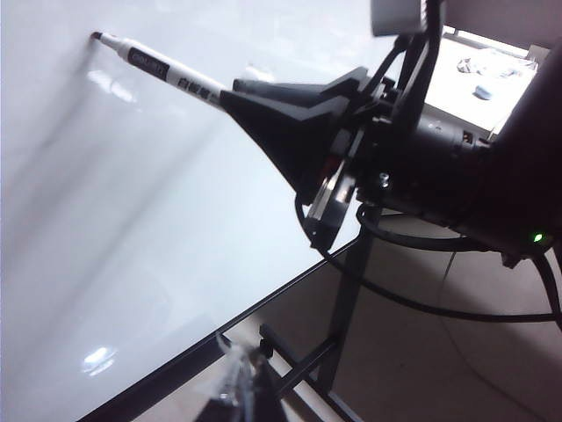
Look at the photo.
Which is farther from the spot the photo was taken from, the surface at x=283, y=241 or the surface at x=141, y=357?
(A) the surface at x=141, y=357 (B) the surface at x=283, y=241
B
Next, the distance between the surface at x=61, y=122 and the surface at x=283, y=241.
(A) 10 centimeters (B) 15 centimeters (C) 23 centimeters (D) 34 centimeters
D
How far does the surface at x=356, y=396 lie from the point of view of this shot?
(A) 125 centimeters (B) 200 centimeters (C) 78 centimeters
A
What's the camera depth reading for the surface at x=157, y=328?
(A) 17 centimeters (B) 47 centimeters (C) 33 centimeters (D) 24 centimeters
B
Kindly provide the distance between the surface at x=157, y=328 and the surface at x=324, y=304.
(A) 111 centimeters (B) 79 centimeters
A
